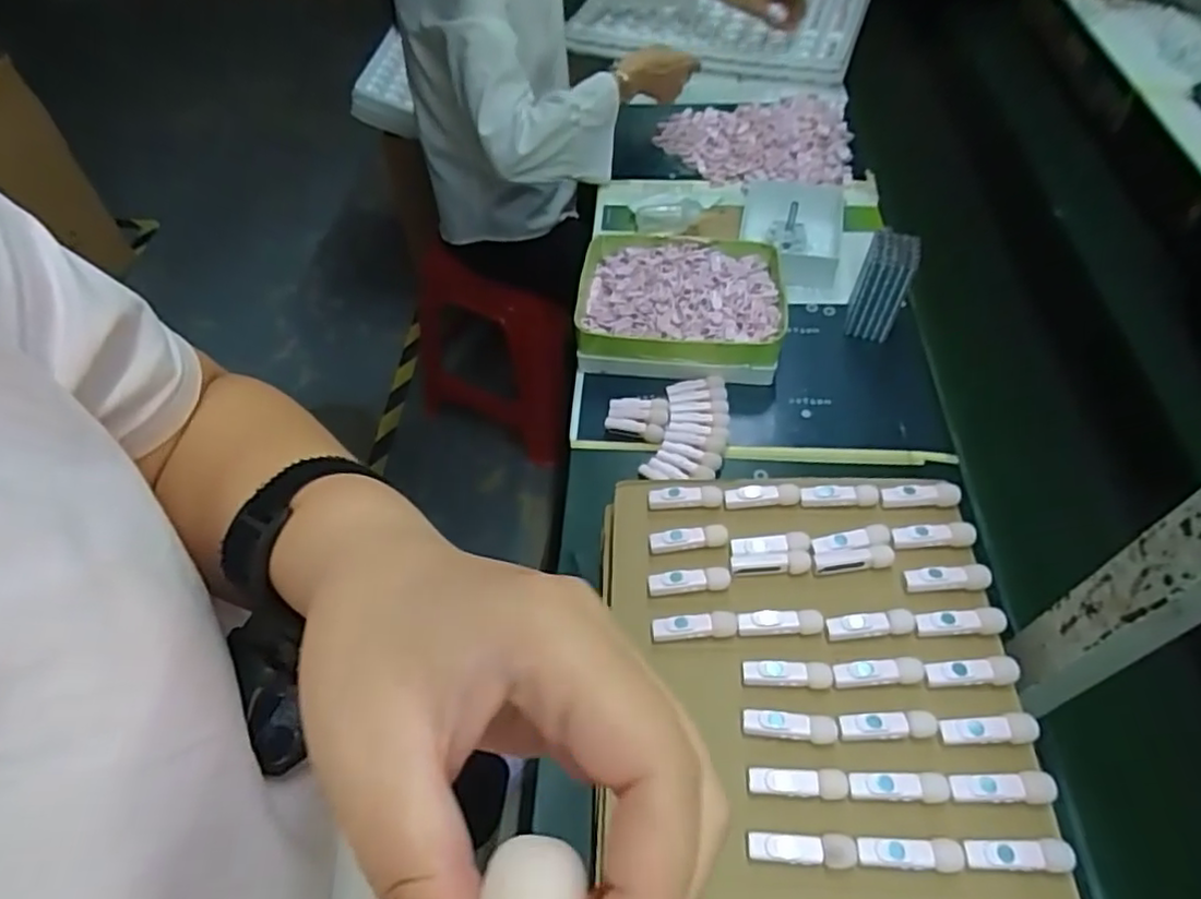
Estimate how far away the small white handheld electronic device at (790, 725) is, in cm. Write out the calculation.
Edge pixels: (741, 722), (838, 731)
Physical size parallel to the image plane ~ 6.8 cm
Size in the image = sqrt((838 - 741)**2 + (731 - 722)**2) = 97 px
Focal length ~ 700 px
Depth = focal length * physical size / size in the image = 700 * 6.8 / 97 = 49.1 cm
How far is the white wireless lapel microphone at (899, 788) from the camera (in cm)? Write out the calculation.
Edge pixels: (849, 787), (949, 788)
Physical size parallel to the image plane ~ 6.6 cm
Size in the image = sqrt((949 - 849)**2 + (788 - 787)**2) = 100 px
Depth = focal length * physical size / size in the image = 700 * 6.6 / 100 = 46.2 cm
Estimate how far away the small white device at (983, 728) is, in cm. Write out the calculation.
Edge pixels: (939, 730), (1039, 728)
Physical size parallel to the image plane ~ 6.8 cm
Size in the image = sqrt((1039 - 939)**2 + (730 - 728)**2) = 100 px
Depth = focal length * physical size / size in the image = 700 * 6.8 / 100 = 47.6 cm
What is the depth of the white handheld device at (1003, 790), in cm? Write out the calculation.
Edge pixels: (949, 787), (1057, 787)
Physical size parallel to the image plane ~ 7.0 cm
Size in the image = 1057 - 949 = 108 px
Depth = focal length * physical size / size in the image = 700 * 7.0 / 108 = 45.4 cm
